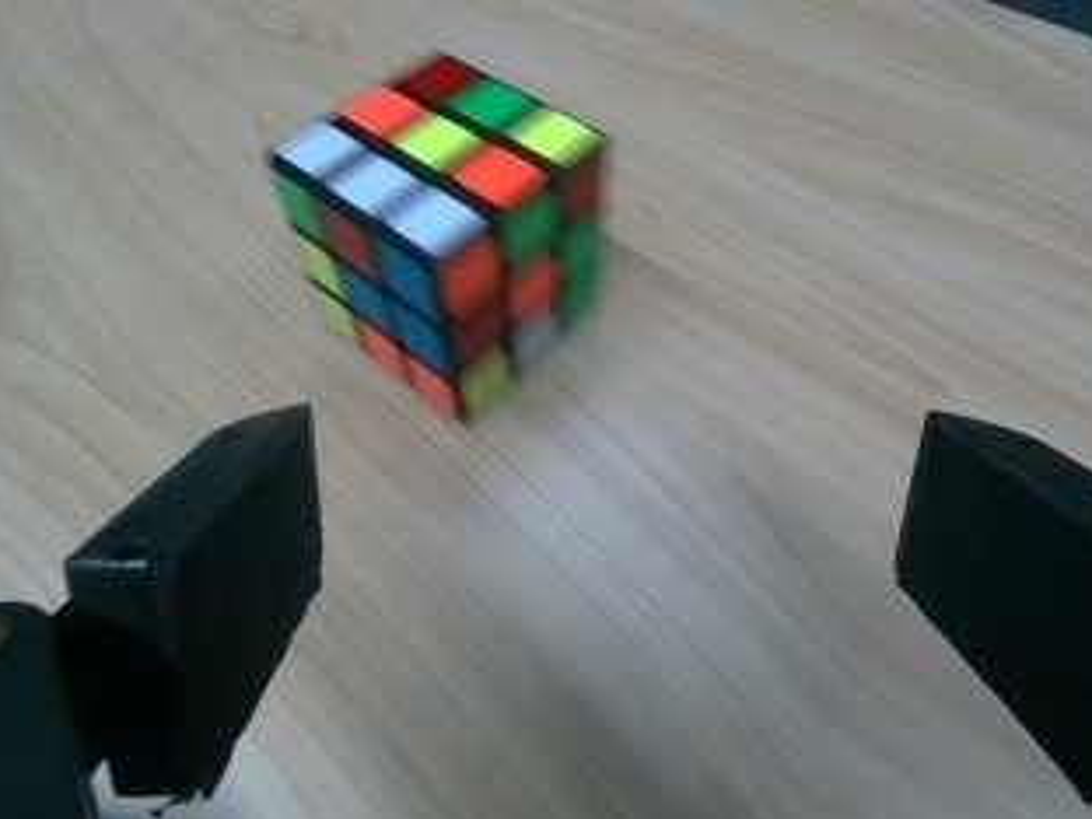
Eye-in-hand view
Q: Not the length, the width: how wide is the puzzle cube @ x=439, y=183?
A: 76 millimeters wide.
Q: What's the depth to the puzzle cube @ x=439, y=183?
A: It's roughly 163 millimeters from the lens.
